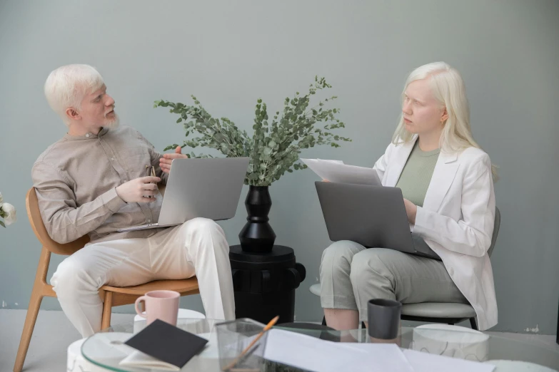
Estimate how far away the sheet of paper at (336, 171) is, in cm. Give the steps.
Edges: (300, 158), (381, 185)
True size ≈ 31.2 cm
Size in pixels = √((381 − 300)² + (185 − 158)²) = 85 px
Focal length ≈ 600 px
Depth = focal length × true size ÷ size in pixels = 600 × 31.2 ÷ 85 = 220.2 cm
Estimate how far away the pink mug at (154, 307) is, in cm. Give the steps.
Edges: (134, 307), (178, 307)
True size ≈ 10.8 cm
Size in pixels = 178 − 134 = 44 px
Depth = focal length × true size ÷ size in pixels = 600 × 10.8 ÷ 44 = 147.3 cm
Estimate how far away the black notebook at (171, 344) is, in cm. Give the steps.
Edges: (124, 343), (207, 340)
True size ≈ 18.9 cm
Size in pixels = √((207 − 124)² + (343 − 340)²) = 83 px
Depth = focal length × true size ÷ size in pixels = 600 × 18.9 ÷ 83 = 136.6 cm
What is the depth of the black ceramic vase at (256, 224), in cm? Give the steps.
Edges: (260, 185), (257, 253)
True size ≈ 30.3 cm
Size in pixels = √((260 − 257)² + (253 − 185)²) = 68 px
Depth = focal length × true size ÷ size in pixels = 600 × 30.3 ÷ 68 = 267.4 cm
